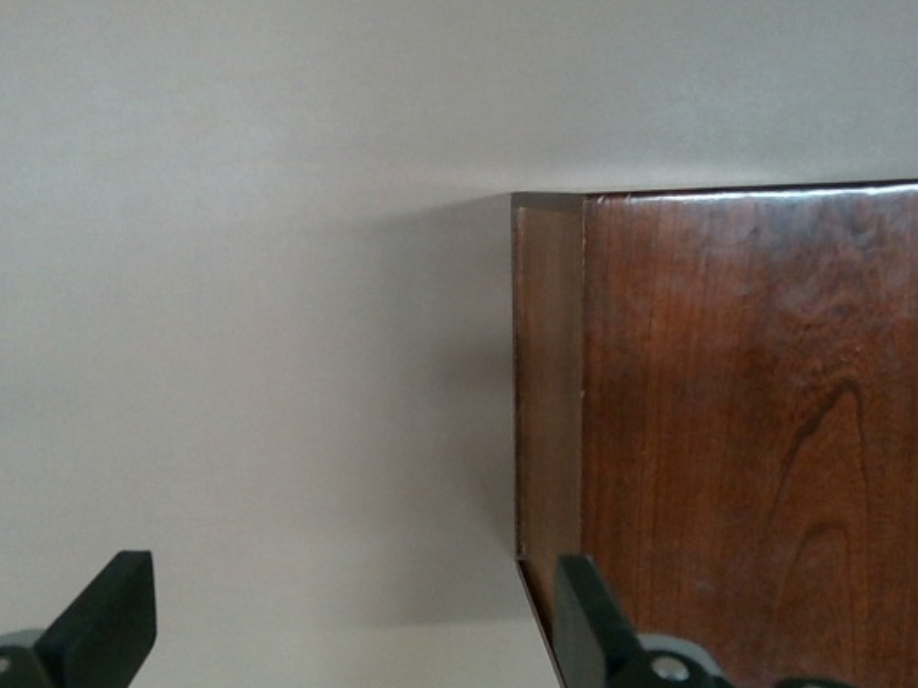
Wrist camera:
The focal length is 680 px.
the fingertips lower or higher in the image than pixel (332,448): Lower.
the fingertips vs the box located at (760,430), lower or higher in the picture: Lower.
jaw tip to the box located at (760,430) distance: 33 cm.
